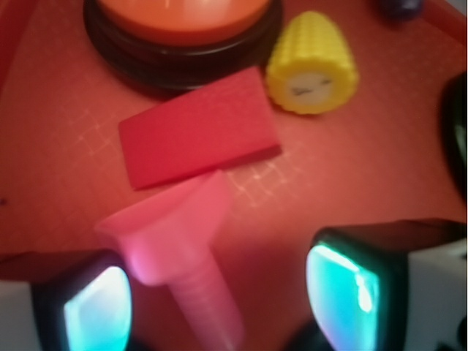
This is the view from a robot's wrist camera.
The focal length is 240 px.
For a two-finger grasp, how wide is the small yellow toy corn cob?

3.3 centimetres

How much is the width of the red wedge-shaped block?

3.0 centimetres

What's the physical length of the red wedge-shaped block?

5.8 centimetres

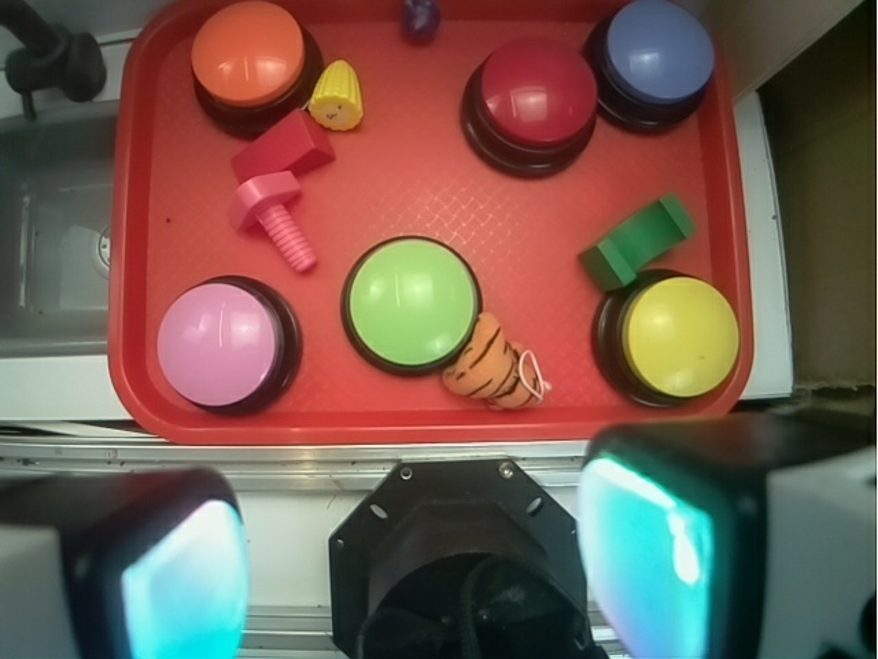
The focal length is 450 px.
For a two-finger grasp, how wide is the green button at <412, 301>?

7.8 centimetres

